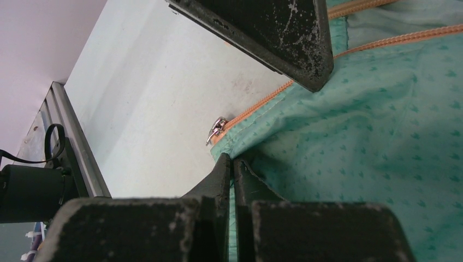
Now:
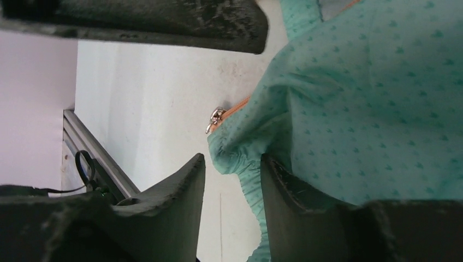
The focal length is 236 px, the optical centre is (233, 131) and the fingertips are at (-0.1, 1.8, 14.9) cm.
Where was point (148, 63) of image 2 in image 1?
[161, 59]
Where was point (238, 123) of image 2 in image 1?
[245, 138]
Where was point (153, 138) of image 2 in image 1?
[140, 131]
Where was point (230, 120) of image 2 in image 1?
[236, 132]
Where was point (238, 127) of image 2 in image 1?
[244, 142]
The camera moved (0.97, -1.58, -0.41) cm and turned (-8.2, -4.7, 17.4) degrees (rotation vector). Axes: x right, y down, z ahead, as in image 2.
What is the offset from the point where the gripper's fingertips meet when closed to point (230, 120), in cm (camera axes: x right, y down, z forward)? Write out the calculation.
In image 1: (236, 132)
Lens distortion: small
Corrected for the turn = (236, 132) rotated by (8.2, 4.7, -17.4) degrees = (250, 95)
Disparity in y = 95 - 120 = -25 px
Pixels from centre = 95 - 131 = -36 px
Depth = (focal length * move down - pixels from centre * move ahead) / disparity = (236 * (-1.58) - (-36) * (-0.41)) / (-25) = (-372.88 - 14.76) / (-25) = -387.64 / (-25) = 15.5 cm
Right of the camera = (x - centre x) * depth / focal length = (230 - 233) * 15.5 / 236 = -0.2 cm
Down from the camera = (y - centre y) * depth / focal length = (120 - 131) * 15.5 / 236 = -0.7 cm
From the fingertips = (right, down, depth) - fingertips = (-0.2, -0.7, 15.5) - (-0.1, 1.8, 14.9) = (-0.1, -2.5, 0.6) cm
Between the fingers? no
